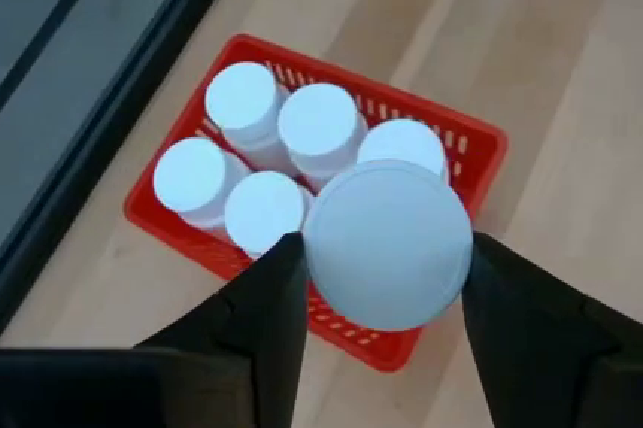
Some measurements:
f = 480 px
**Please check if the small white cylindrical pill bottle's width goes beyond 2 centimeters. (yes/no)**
yes

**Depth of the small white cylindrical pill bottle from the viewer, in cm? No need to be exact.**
about 10 centimeters

